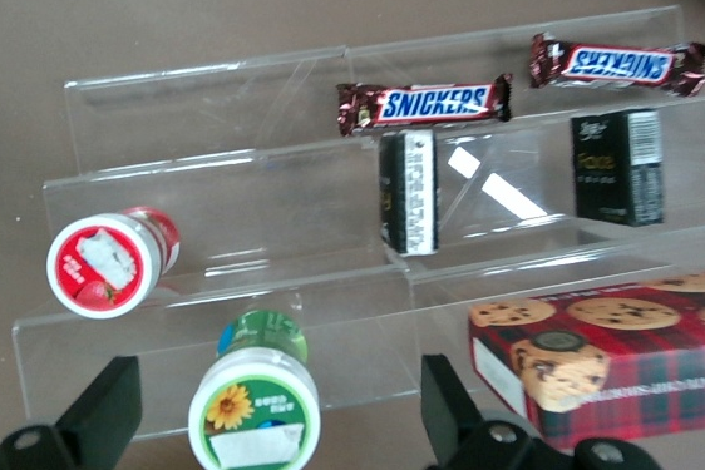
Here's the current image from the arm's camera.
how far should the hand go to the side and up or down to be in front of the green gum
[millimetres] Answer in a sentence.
The in-plane displacement between the gripper axis and the green gum amounts to 14 millimetres left and 41 millimetres down.

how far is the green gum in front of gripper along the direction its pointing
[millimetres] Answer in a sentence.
The green gum lies ahead of the gripper tips, along the gripper axis, by 36 millimetres.

